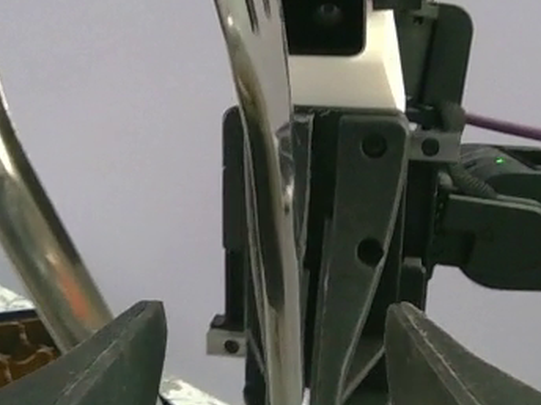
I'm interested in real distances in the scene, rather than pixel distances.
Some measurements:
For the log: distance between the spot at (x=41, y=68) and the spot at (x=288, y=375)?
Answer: Around 67.9 cm
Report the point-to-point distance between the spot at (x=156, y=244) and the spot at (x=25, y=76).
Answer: Around 23.9 cm
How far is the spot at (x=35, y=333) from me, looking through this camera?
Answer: Around 59.4 cm
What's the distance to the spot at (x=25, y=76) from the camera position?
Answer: Around 77.2 cm
